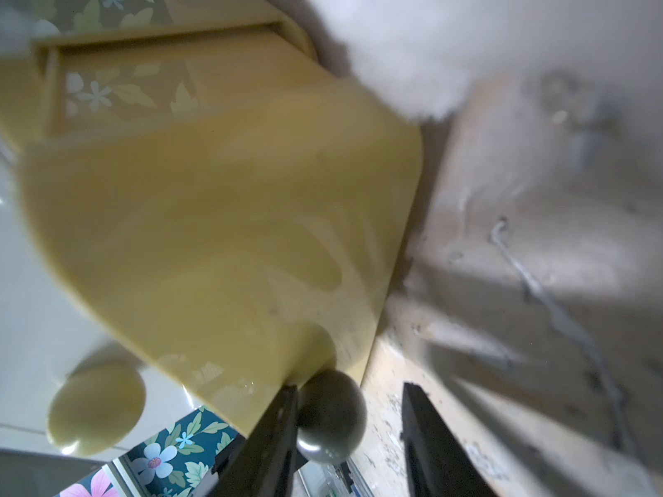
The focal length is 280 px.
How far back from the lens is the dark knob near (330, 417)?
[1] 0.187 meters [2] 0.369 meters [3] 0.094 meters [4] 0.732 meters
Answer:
[3]
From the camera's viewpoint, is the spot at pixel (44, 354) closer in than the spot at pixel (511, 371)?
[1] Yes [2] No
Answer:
[2]
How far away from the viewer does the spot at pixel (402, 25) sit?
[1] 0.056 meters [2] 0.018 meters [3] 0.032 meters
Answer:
[1]
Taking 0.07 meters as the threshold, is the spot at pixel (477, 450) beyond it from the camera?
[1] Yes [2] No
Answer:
[1]
